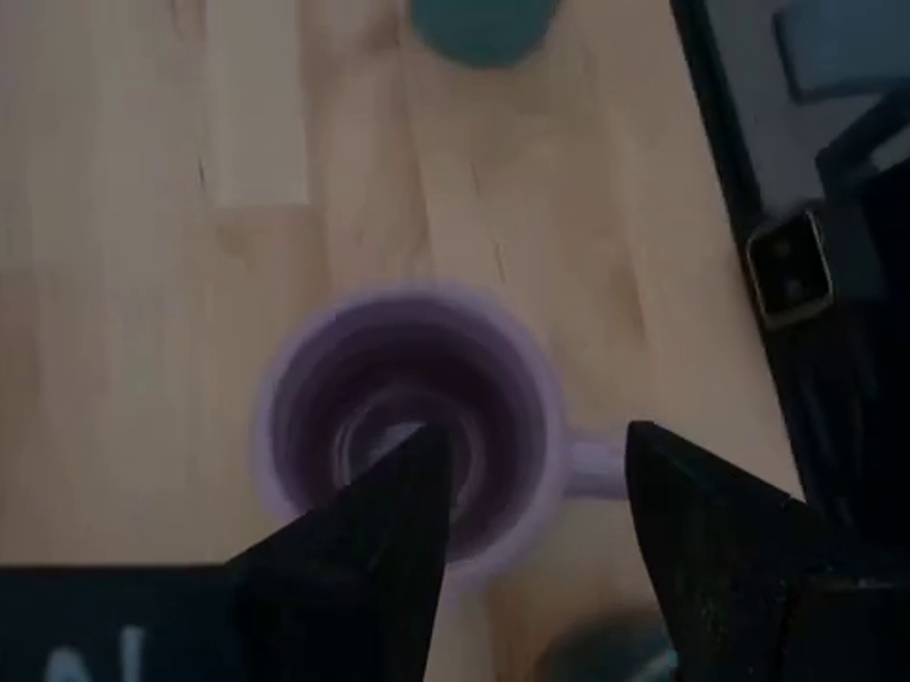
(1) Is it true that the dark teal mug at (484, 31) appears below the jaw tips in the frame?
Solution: No.
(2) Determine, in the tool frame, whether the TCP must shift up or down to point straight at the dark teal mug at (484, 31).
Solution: Shift up.
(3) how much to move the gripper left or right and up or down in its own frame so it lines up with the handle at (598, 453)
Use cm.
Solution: It's 2.0 cm to the right and 3.2 cm down in the gripper's frame.
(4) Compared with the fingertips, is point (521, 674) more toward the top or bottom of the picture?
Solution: Point (521, 674) is nearer the bottom of the picture than the fingertips.
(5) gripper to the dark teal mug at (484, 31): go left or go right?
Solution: Left, that's it.
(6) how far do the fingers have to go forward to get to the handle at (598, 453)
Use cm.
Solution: 5.7 cm along the approach axis.
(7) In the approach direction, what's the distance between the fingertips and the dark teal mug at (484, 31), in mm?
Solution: 221 mm in the pointing direction.
